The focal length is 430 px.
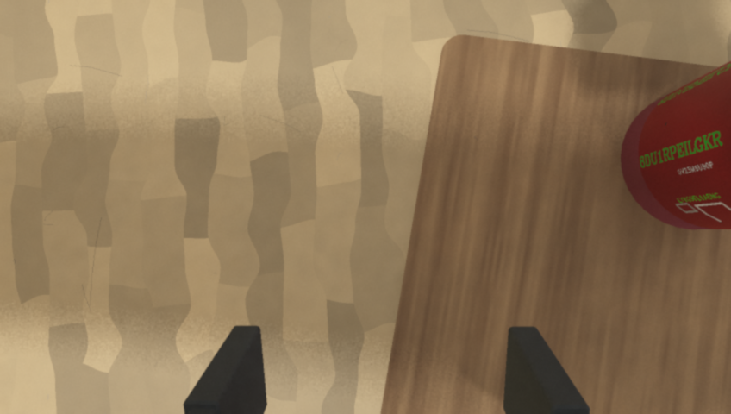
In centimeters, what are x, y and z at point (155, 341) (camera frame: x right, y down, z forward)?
(-10.2, 6.5, 20.9)

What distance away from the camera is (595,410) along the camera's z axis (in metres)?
0.19

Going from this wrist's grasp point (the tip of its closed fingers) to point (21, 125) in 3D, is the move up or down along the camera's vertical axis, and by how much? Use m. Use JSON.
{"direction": "up", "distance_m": 0.087}

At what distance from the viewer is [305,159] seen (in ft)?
0.68

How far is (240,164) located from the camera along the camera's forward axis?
0.21 metres

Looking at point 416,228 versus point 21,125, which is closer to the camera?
point 416,228

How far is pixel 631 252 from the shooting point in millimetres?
192

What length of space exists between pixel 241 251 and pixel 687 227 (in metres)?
0.20

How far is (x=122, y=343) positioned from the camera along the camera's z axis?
0.21 m

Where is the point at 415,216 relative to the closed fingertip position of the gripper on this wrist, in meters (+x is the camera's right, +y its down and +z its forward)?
(0.019, -0.040, 0.081)

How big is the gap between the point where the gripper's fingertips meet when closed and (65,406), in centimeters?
18.4

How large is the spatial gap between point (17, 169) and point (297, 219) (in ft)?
0.49

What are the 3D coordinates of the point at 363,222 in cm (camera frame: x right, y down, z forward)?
(-0.1, 0.8, 20.4)

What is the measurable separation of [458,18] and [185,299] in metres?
0.19

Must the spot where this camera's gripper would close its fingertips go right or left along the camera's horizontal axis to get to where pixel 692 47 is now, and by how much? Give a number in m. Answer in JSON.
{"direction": "right", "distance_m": 0.143}

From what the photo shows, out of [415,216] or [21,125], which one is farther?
[21,125]

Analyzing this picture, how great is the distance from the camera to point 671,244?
0.625 feet

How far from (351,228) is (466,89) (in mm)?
85

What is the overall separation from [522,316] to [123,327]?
0.19 meters

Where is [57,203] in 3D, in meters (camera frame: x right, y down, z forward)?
(-0.156, -0.002, 0.218)

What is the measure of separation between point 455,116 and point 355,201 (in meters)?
0.06

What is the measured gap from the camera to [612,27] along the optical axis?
0.654ft

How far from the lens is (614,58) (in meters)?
0.20

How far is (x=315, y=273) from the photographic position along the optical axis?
20.4 centimetres
